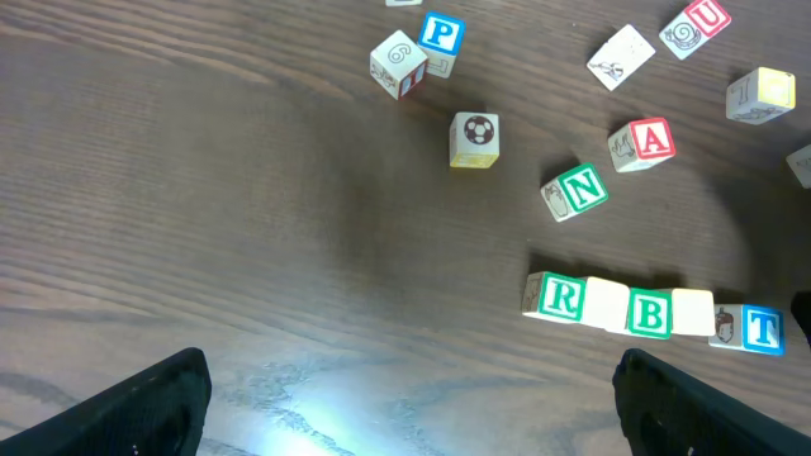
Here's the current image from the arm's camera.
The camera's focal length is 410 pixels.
### Compute the distance from the fingertips to the red-lettered cube at 640,145.
a: 275 millimeters
b: 604 millimeters
a

### Compute the distance from the fingertips to the blue-lettered cube at 444,29.
a: 574 millimeters
b: 2620 millimeters
c: 1227 millimeters
d: 269 millimeters
d

### Compute the distance from the fingertips to the pale yellow-faced cube at 474,126.
a: 220 millimeters
b: 376 millimeters
a

